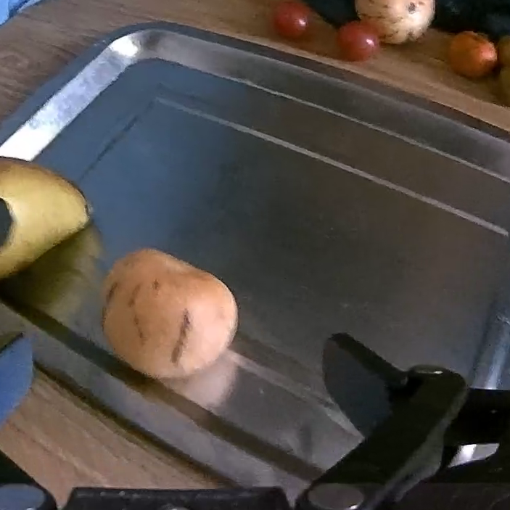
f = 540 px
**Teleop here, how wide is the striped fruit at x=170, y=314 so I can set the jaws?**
4.7 cm

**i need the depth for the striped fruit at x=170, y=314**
17.0 cm

